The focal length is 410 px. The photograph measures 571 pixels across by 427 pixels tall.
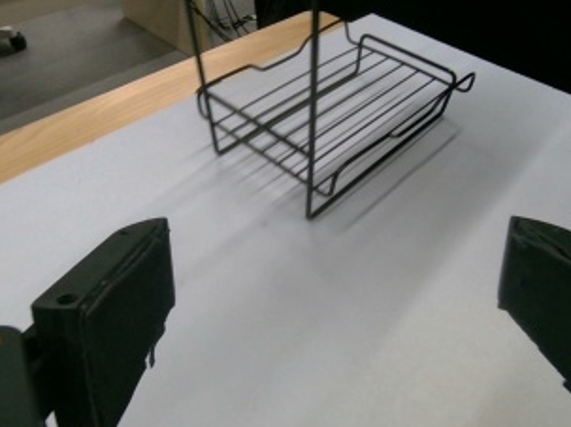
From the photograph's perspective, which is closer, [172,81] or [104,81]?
[172,81]

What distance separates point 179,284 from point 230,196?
0.08 meters

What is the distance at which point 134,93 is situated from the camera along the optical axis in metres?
0.45

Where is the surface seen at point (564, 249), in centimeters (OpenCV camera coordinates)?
(5.3, 0.7, 7.7)

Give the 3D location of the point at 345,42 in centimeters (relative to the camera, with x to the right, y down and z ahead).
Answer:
(7.3, -20.8, 49.5)

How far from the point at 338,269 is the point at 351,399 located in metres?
0.08

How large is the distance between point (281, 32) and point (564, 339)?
1.784 feet

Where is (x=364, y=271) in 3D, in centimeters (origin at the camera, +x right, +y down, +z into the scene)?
(5.3, 4.0, 27.6)

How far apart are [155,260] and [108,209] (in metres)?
0.25

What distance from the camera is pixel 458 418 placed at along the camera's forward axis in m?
0.21

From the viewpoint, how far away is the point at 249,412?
216 mm

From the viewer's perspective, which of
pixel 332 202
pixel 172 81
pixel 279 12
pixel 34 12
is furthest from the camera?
pixel 279 12

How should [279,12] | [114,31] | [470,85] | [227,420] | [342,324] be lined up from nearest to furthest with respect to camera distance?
[227,420] → [342,324] → [470,85] → [279,12] → [114,31]

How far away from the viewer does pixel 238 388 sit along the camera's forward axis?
0.22 m

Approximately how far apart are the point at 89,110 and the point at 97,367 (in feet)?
1.40

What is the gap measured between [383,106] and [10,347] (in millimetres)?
393

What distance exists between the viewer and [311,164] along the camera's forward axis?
0.26 meters

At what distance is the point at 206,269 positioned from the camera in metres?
0.28

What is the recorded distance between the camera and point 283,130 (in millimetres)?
378

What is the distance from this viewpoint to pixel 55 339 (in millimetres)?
63

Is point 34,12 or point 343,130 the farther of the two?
point 34,12

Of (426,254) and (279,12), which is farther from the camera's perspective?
(279,12)

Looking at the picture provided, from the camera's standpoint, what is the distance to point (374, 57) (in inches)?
18.59
